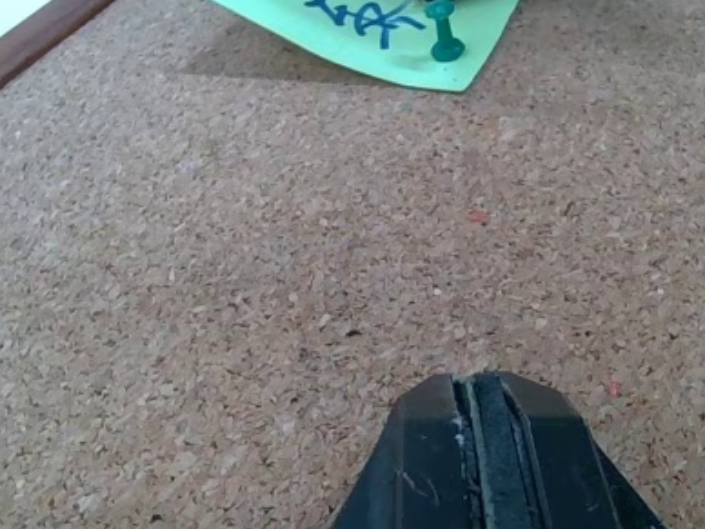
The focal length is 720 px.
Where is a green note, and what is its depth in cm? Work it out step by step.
Pixel: (353, 13)
Edges: (217, 3), (503, 33)
Size in pixels = √((503 - 217)² + (33 - 3)²) = 288 px
Actual size ≈ 7.8 cm
Depth = focal length · actual size / size in pixels = 720 · 7.8 / 288 = 19.5 cm
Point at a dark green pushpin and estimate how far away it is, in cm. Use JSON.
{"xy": [446, 49], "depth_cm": 17.2}
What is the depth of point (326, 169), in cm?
15.1
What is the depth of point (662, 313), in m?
0.116
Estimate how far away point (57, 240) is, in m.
0.148
